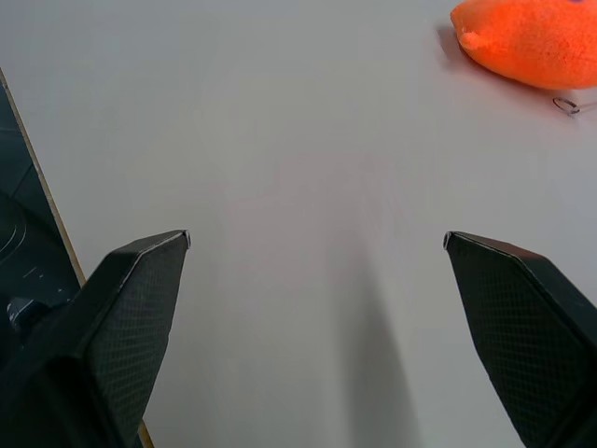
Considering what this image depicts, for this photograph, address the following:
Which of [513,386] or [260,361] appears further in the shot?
[260,361]

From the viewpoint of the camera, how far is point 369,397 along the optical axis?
0.384ft

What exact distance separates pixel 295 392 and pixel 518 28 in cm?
22.8

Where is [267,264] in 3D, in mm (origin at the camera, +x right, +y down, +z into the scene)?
(-10, 16, 140)

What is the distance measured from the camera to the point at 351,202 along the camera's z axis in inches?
6.47

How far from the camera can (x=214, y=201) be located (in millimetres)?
156

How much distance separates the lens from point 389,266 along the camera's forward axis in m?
0.146

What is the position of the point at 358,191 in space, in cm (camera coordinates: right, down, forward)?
(2.9, -1.4, 16.8)

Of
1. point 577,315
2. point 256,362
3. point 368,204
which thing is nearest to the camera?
point 577,315

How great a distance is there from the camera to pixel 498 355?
0.075 meters

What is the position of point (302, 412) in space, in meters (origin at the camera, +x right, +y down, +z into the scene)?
(0.002, 0.058, 0.112)

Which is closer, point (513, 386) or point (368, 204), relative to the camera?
point (513, 386)

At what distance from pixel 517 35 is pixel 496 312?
0.202 metres

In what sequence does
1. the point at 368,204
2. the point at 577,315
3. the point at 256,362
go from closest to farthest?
1. the point at 577,315
2. the point at 256,362
3. the point at 368,204

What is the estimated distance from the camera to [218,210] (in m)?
0.153

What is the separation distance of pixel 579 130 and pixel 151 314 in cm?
26.0

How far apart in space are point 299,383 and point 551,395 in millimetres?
73

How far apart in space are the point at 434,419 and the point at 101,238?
0.132 meters

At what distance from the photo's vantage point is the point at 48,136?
17.2 cm

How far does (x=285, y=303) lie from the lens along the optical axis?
0.132 meters

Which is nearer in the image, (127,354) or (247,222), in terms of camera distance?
(127,354)

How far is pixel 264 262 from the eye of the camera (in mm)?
140

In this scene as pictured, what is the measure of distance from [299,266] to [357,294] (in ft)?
0.079
